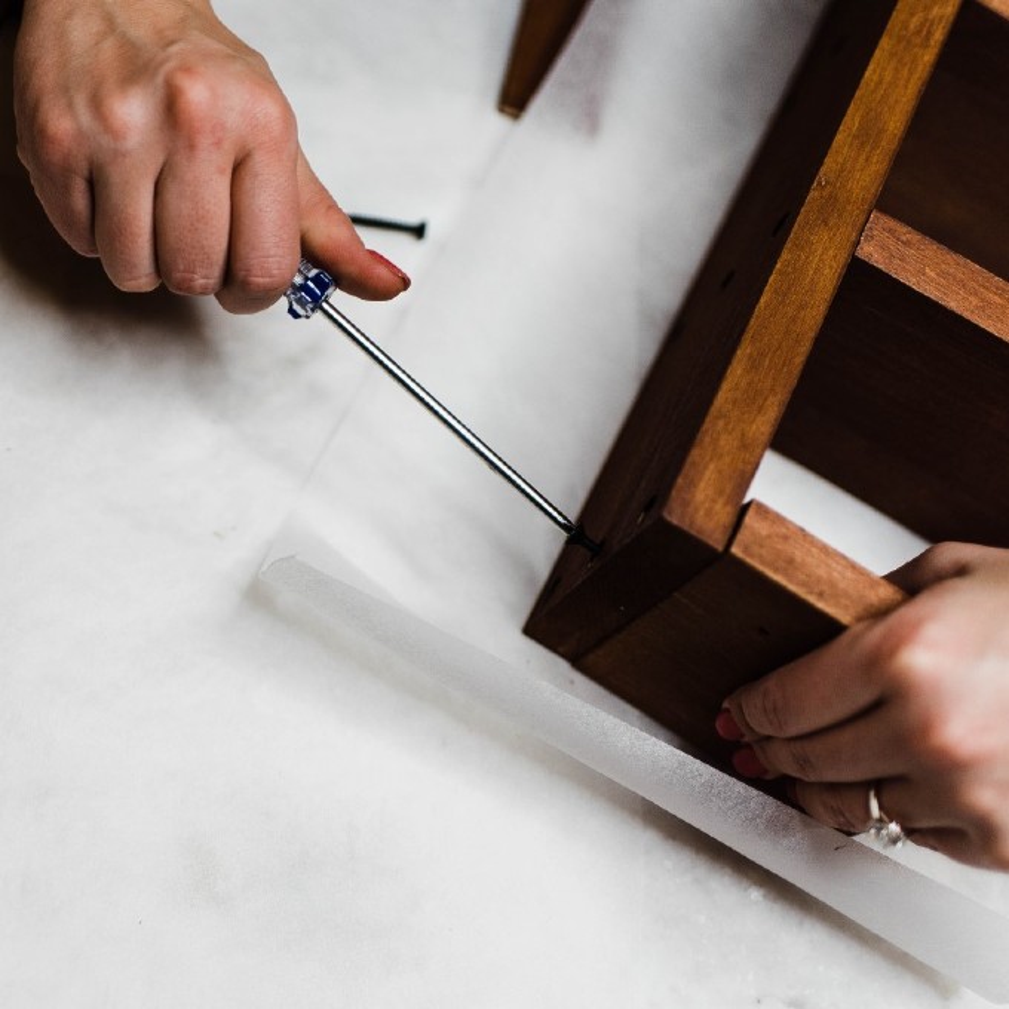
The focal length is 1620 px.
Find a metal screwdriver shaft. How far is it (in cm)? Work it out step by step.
Pixel: (316, 298)
Opposite edges: (296, 278), (595, 551)
Apparent span = √((595 - 296)² + (551 - 278)²) = 405 px
Real span ≈ 11.1 cm
Depth = focal length · real span / apparent span = 1620 · 11.1 / 405 = 44.4 cm
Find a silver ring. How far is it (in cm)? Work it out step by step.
Pixel: (883, 824)
Opposite edges: (870, 785), (895, 848)
Apparent span = √((895 - 870)² + (848 - 785)²) = 68 px
Real span ≈ 1.7 cm
Depth = focal length · real span / apparent span = 1620 · 1.7 / 68 = 40.5 cm
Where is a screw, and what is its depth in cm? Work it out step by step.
Pixel: (390, 224)
Opposite edges: (349, 215), (426, 230)
Apparent span = √((426 - 349)² + (230 - 215)²) = 78 px
Real span ≈ 2.5 cm
Depth = focal length · real span / apparent span = 1620 · 2.5 / 78 = 51.9 cm
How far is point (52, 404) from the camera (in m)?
0.455
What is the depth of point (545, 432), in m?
0.495
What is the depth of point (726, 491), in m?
0.380
